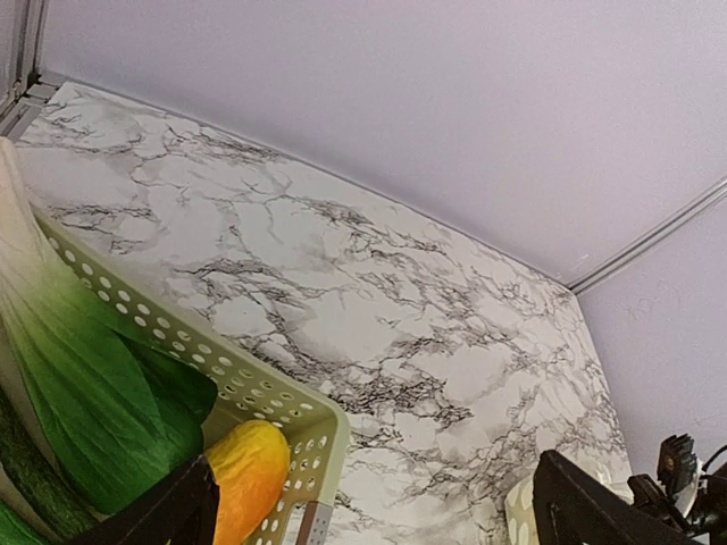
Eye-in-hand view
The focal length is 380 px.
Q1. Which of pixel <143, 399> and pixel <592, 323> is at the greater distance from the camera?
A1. Looking at pixel <143, 399> and pixel <592, 323>, the one further back is pixel <592, 323>.

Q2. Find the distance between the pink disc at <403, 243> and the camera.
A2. I don't see any pink disc in this image.

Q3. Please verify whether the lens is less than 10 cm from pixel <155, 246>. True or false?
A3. false

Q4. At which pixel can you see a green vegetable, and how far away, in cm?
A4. <80, 385>, 15.3 cm

